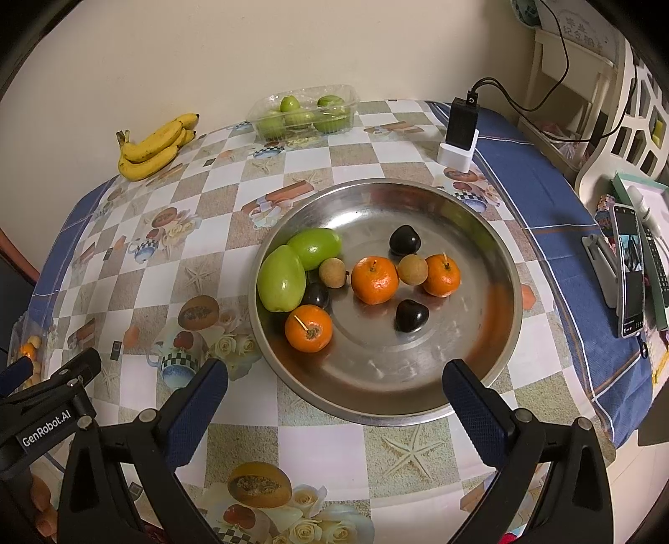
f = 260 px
**Question:** Say the depth of the steel bowl located at (481,356). Report lengths in cm. Leave out the unit.
**Answer:** 17.8

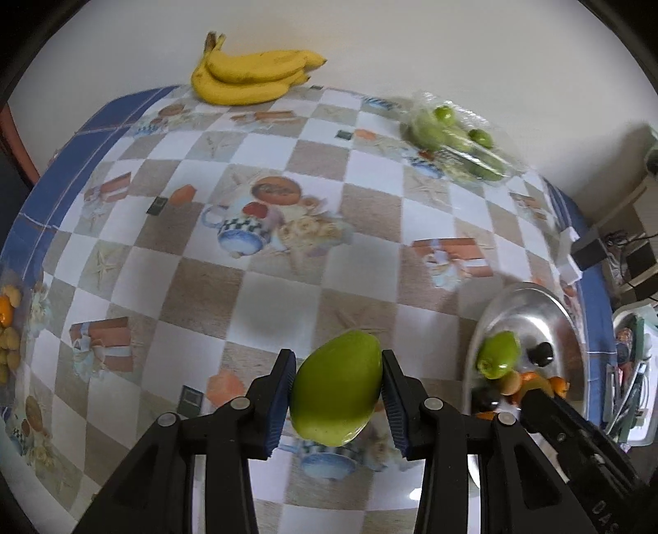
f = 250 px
**Question:** Say the depth of the steel bowl located at (531,306). Report lengths in cm. Leave out the unit.
**Answer:** 22.5

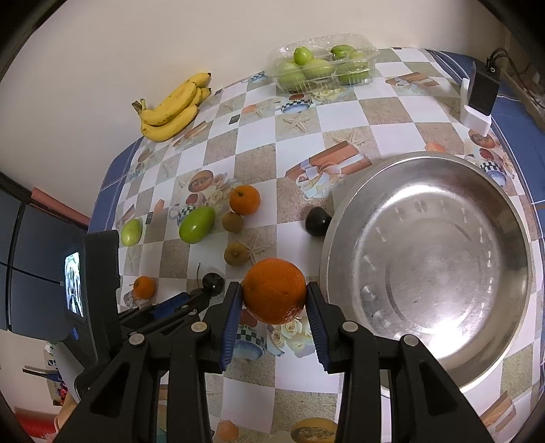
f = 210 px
**Question:** Say the depth of the steel bowl located at (425,272). Report lengths in cm. Leave out the unit.
**Answer:** 15.8

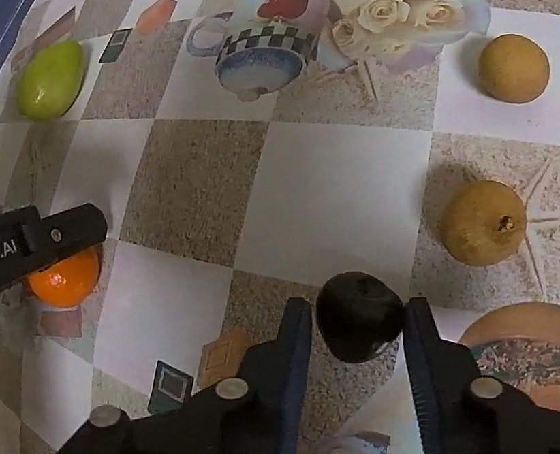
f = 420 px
**Question:** Say the depth of the dark plum located at (360,324). Report lengths in cm. Leave out the unit.
**Answer:** 11.3

